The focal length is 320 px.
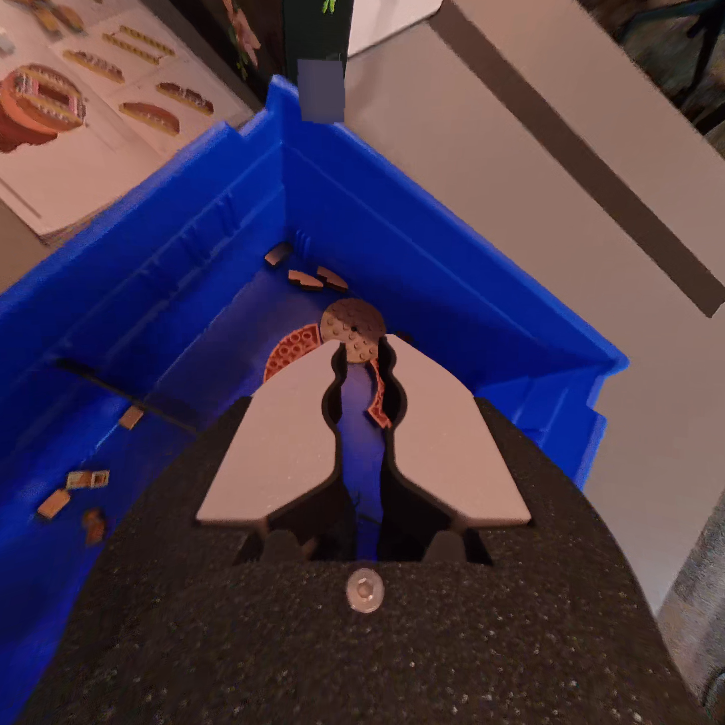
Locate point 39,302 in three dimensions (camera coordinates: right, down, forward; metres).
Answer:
(-0.107, -0.020, 0.109)

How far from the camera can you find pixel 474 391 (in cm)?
24.7

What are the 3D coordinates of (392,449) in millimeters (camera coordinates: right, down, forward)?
(7, 21, 77)

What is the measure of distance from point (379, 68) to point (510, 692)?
39.9 centimetres

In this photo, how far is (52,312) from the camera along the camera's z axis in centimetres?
11.6

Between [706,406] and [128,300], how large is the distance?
44.7cm

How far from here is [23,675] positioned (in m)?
0.153

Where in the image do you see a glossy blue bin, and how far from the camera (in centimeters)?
[420,249], 17.2 centimeters

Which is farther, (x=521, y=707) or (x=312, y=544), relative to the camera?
(x=312, y=544)

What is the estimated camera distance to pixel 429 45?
0.313m

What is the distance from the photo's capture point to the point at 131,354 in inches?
6.45

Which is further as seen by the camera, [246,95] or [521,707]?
[246,95]

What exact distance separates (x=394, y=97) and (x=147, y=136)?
8.12 inches

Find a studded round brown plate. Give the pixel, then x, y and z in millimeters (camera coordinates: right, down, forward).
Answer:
[353,328], at (-6, -24, 231)

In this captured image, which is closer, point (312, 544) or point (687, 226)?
point (312, 544)

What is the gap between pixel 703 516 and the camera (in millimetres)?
265

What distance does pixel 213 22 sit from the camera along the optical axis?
0.243 meters

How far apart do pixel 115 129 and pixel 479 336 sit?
0.295 meters

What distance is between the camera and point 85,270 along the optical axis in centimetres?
11.7
